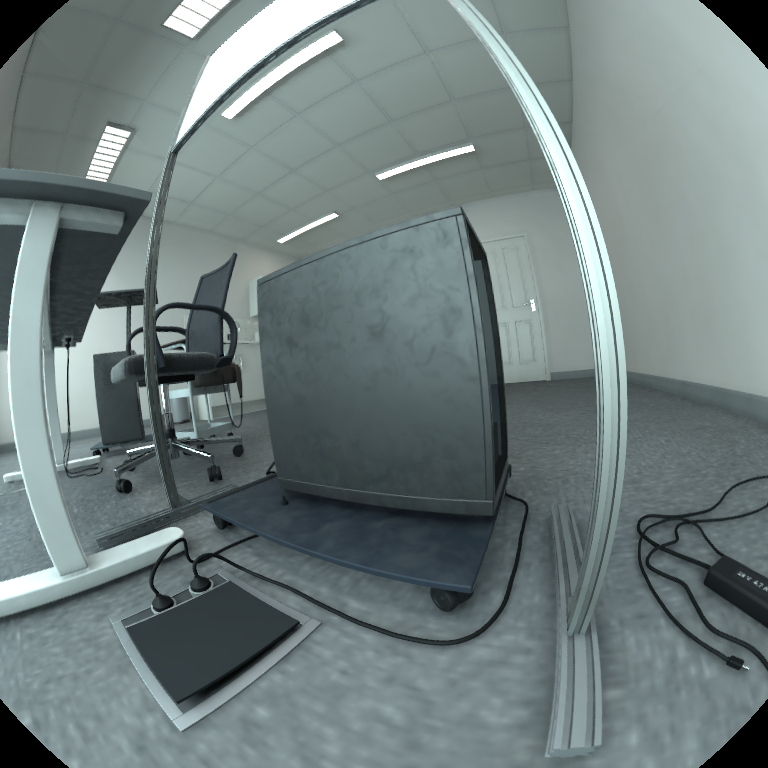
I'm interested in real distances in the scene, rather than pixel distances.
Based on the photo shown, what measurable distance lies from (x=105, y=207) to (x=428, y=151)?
10.856ft

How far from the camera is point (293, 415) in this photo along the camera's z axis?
57.3 centimetres

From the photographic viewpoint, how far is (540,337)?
3.52 meters

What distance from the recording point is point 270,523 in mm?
470

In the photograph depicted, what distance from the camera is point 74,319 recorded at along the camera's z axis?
0.76 meters

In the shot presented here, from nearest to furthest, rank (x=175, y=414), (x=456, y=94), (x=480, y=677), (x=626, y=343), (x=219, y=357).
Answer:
1. (x=480, y=677)
2. (x=219, y=357)
3. (x=456, y=94)
4. (x=626, y=343)
5. (x=175, y=414)

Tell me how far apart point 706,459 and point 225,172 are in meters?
4.10

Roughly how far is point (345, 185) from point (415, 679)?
4073 millimetres

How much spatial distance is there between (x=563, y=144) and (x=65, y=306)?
4.601ft

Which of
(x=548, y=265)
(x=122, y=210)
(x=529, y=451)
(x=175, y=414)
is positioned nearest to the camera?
(x=122, y=210)

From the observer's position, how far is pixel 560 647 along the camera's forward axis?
0.18 metres

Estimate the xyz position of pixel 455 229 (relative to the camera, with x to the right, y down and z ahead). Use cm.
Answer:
(10.5, -22.8, 39.2)

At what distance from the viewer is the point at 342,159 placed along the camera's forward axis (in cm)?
260.8

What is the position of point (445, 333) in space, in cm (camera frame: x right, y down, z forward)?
(8.8, -7.2, 41.7)

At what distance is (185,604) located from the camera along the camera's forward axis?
0.28m

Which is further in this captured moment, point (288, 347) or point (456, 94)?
point (456, 94)

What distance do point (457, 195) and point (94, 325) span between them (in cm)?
486.8

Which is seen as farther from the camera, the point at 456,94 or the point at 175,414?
the point at 175,414

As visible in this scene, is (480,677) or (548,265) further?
(548,265)

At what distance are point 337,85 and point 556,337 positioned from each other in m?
3.69

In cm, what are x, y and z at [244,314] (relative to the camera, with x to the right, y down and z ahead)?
(-212.6, -105.9, 414.2)

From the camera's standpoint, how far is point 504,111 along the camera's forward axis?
1838 millimetres

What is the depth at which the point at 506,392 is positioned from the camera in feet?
9.09
